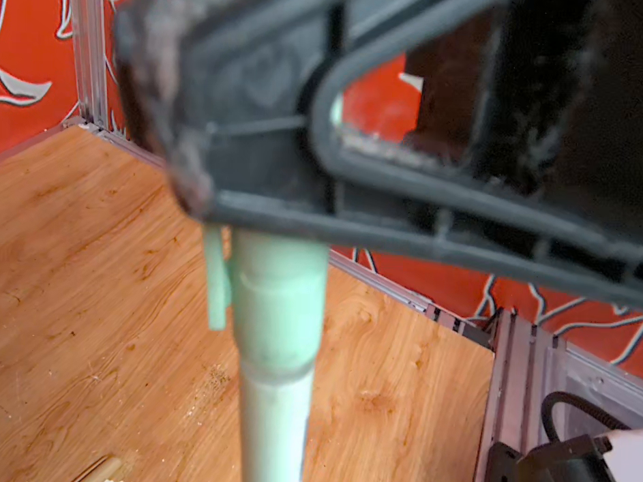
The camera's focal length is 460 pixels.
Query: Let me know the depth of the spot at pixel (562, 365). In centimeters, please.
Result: roughly 64.7 centimeters
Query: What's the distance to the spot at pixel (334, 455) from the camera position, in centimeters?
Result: roughly 45.3 centimeters
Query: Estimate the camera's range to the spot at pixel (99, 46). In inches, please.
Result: roughly 28.4 inches
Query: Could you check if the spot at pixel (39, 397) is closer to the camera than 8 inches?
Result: no
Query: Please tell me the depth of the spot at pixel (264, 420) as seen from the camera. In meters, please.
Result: roughly 0.069 meters
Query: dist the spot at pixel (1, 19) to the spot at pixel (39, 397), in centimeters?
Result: roughly 47.9 centimeters
